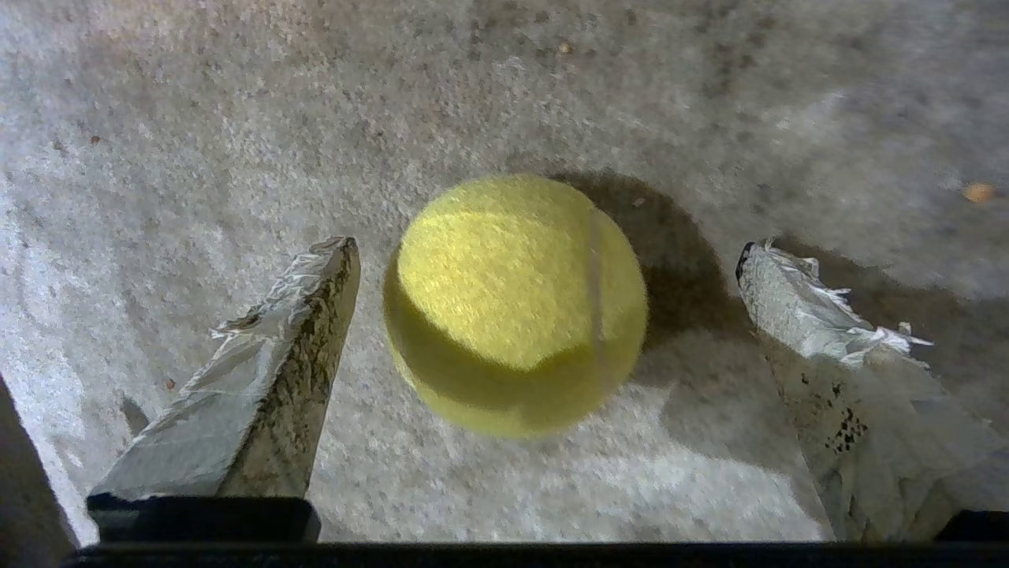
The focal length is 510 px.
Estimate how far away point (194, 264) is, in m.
0.239
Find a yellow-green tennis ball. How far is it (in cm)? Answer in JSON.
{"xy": [516, 304], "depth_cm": 10.6}
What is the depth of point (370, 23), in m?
0.155
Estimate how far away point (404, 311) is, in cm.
11.5
